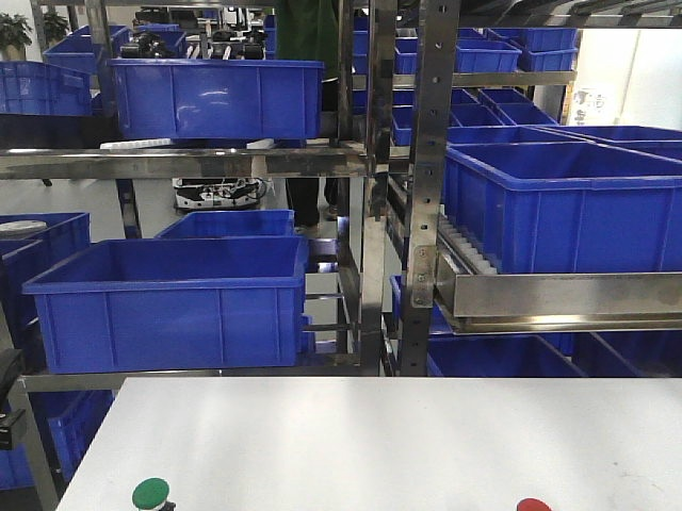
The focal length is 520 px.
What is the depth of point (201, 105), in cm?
118.8
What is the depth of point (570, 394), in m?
0.83
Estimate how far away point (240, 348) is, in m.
0.95
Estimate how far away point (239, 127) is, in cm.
119.2
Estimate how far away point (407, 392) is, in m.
0.83
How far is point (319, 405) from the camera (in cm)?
80.6
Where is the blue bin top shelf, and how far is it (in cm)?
(156, 98), 119.4 cm
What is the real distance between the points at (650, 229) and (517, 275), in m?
0.21
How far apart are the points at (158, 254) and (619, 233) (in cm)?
96.0
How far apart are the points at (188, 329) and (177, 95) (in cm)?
56.7
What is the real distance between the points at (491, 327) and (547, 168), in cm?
54.5
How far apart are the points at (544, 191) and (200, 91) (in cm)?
78.4
